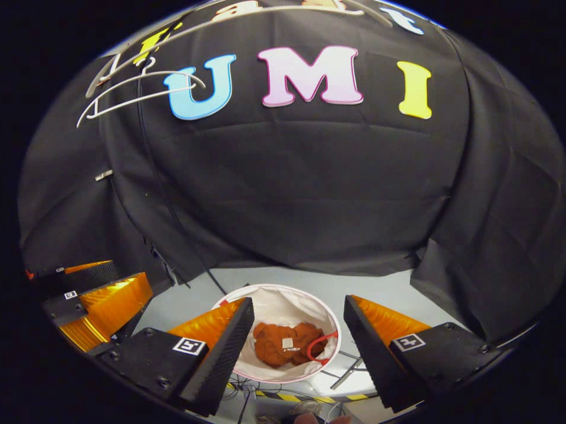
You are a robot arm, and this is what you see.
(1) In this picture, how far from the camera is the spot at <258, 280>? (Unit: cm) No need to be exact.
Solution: 106 cm.
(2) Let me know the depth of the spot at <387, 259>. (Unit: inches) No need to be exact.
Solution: 39 in.
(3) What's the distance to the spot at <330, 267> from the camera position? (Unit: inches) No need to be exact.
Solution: 40 in.
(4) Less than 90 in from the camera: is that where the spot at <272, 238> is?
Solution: Yep.
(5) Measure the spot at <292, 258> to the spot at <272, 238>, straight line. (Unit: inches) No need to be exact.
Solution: 8 in.
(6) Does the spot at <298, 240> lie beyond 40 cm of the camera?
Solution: Yep.
